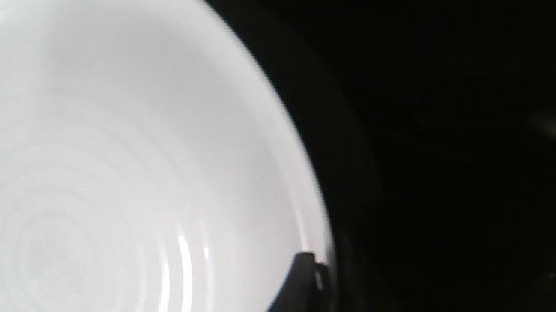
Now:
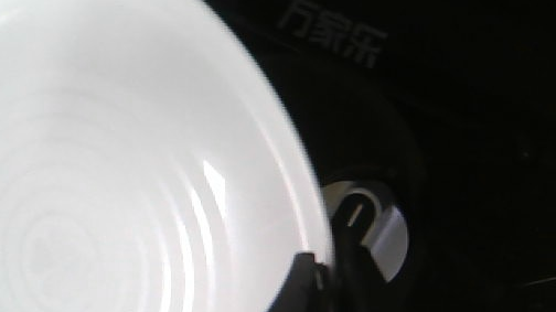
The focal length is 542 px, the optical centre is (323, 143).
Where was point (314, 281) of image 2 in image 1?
on the gripper
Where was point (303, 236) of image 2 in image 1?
moved
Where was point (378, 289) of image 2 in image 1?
on the gripper
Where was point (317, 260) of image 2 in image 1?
on the gripper
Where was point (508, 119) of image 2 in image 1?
out of view
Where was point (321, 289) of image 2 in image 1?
on the gripper
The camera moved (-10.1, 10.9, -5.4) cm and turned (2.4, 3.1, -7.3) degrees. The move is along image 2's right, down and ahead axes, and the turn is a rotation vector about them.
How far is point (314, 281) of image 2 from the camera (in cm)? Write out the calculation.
Same point in image 1: it moves with the camera, so can't triangulate
Depth by eye ~ 9.7 cm
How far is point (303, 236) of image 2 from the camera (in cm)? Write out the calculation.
Same point in image 1: it moved, so can't triangulate
Depth by eye ~ 12.2 cm
